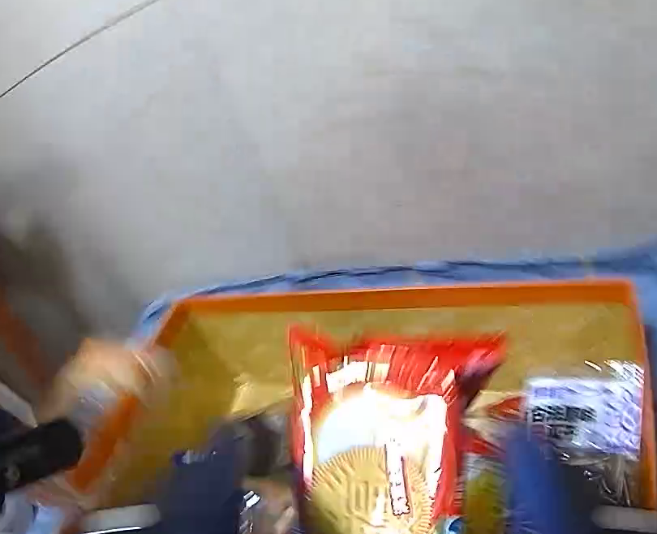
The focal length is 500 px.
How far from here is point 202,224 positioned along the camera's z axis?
1.602 ft

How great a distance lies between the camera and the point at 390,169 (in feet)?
1.242

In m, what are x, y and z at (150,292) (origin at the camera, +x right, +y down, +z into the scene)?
(-0.228, 0.030, 0.608)

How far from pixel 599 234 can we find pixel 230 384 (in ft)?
1.112

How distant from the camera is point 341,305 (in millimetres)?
336

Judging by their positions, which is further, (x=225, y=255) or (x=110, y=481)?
(x=225, y=255)

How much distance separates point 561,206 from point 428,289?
0.138 meters

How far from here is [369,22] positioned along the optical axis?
301 millimetres

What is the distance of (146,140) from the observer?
433 millimetres

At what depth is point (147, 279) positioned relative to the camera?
1.933 feet

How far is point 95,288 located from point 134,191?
0.233 meters

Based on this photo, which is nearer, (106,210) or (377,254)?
(377,254)

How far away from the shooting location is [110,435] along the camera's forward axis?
0.307 metres

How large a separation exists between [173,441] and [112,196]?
277 millimetres

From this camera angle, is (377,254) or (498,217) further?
(377,254)

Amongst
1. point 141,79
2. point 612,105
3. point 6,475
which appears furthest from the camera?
point 141,79

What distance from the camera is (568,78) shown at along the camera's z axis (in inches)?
11.06

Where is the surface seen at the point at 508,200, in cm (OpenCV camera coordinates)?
(13.7, -5.2, 36.1)

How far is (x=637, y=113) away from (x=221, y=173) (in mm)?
340

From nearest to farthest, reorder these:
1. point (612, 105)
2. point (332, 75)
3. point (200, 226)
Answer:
point (612, 105) < point (332, 75) < point (200, 226)

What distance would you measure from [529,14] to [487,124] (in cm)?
8.6

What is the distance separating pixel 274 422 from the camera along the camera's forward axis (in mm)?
262

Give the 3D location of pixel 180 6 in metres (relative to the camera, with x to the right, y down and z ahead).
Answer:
(-0.115, -0.196, 0.328)
